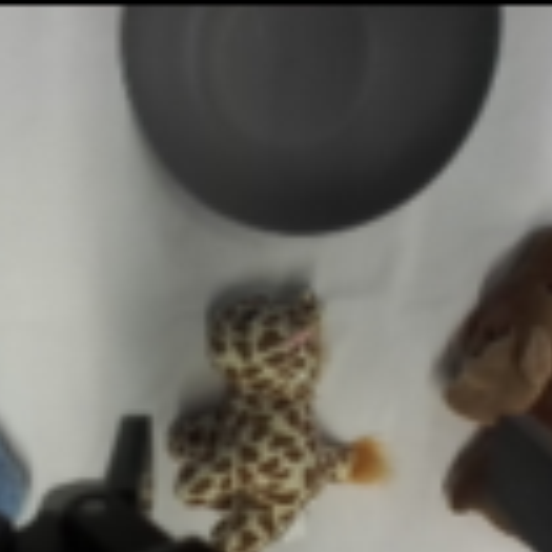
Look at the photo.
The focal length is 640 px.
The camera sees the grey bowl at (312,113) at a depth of 36.9cm.
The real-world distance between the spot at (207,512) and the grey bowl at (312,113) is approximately 24.4cm.
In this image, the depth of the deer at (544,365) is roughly 35.4cm.
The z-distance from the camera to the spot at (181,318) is 39.1cm.
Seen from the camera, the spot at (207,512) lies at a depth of 37.9cm.
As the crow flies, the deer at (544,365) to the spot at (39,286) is 29.1cm.
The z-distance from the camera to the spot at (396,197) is 33.6cm.
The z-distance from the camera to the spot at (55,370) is 38.8cm.
